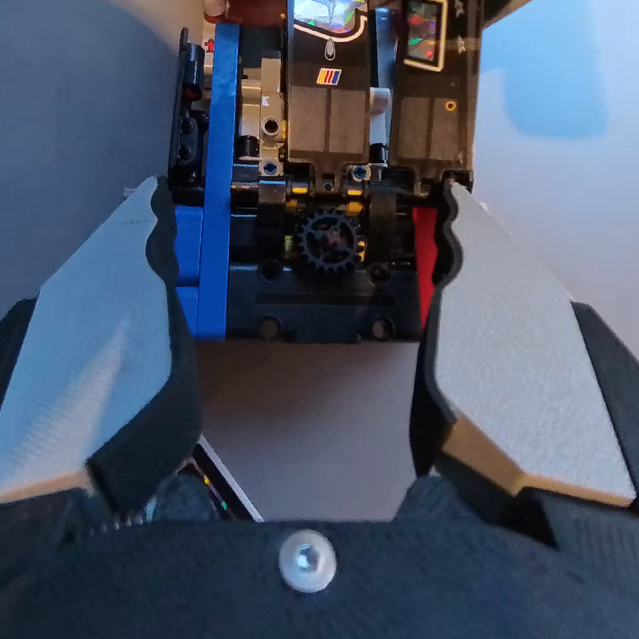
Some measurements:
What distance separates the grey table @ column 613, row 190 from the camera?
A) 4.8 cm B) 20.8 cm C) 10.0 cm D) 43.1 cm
B) 20.8 cm
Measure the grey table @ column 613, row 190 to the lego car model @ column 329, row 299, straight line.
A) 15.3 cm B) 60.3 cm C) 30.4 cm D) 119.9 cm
A) 15.3 cm
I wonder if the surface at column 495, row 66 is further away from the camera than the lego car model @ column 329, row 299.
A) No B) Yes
B) Yes
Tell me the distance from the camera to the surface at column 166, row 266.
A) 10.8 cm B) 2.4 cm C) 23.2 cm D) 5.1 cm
A) 10.8 cm
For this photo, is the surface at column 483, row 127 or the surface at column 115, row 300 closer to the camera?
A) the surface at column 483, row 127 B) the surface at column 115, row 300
B) the surface at column 115, row 300
